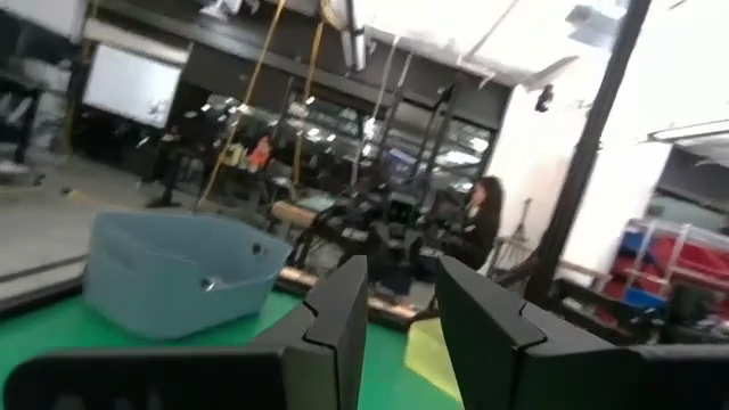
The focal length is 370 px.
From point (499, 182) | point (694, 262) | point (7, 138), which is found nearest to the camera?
point (499, 182)

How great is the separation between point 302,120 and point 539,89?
305.0 centimetres

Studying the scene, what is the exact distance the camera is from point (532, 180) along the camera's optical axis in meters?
4.76

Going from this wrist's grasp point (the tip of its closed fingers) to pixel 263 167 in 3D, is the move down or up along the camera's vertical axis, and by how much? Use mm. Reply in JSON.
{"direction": "up", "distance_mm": 474}

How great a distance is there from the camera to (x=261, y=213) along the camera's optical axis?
435.5 centimetres

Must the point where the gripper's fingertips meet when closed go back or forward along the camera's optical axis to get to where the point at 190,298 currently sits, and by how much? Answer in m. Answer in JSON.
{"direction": "forward", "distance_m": 0.340}

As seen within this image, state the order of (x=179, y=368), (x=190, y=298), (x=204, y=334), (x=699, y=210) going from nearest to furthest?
1. (x=179, y=368)
2. (x=190, y=298)
3. (x=204, y=334)
4. (x=699, y=210)

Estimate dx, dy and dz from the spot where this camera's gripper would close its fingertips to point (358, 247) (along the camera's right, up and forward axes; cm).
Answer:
(-2.7, -4.8, 52.3)

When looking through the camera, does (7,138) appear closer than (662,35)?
No

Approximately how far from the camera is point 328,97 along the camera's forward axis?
474.6 centimetres

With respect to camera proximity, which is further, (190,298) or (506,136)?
(506,136)

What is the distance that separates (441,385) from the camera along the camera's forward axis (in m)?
0.58

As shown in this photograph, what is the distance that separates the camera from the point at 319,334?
0.06 meters

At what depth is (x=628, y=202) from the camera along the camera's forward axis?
4.14 meters

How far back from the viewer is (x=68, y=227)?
2789mm

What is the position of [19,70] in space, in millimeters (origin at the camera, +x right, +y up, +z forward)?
(-2932, 1166, 3077)

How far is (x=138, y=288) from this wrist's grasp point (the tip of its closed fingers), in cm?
43.1

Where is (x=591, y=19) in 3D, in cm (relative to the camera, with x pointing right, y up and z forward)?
(180.2, 152.2, 294.1)

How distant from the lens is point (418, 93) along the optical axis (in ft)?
15.87

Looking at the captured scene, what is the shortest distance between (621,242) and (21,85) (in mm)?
6159

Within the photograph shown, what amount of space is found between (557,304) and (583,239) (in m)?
3.91

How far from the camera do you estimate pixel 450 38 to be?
13.832ft

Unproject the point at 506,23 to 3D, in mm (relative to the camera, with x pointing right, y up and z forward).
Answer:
(1374, 1844, 3643)

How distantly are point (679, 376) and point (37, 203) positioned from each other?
4.09m

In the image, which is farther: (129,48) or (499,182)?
(129,48)

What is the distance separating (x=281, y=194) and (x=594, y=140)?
373.4cm

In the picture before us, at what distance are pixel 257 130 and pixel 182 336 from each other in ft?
14.14
